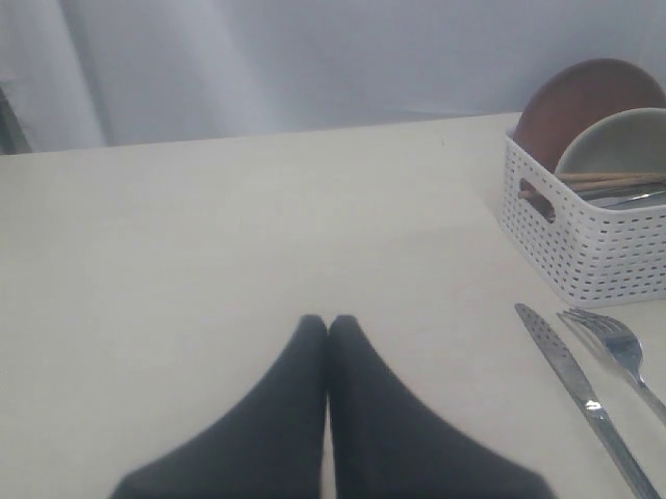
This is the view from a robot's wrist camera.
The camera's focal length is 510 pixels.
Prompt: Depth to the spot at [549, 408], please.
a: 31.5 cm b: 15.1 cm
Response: a: 31.5 cm

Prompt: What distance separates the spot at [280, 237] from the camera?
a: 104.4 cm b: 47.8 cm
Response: b: 47.8 cm

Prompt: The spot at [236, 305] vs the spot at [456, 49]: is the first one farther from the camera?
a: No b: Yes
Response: a: No

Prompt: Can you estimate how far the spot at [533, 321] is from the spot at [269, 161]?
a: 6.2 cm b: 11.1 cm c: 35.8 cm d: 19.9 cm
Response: c: 35.8 cm

